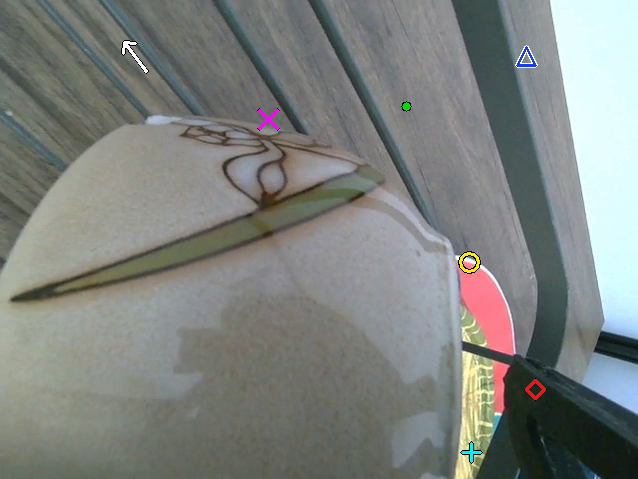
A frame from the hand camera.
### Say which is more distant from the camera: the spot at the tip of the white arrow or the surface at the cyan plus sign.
surface at the cyan plus sign

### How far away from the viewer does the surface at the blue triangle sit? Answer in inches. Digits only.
13.7

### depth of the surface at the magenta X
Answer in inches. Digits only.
7.1

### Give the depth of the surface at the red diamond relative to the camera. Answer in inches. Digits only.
3.2

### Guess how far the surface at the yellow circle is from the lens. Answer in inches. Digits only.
9.2

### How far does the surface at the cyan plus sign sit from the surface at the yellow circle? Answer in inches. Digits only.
5.1

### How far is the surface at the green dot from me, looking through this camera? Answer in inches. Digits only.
9.6

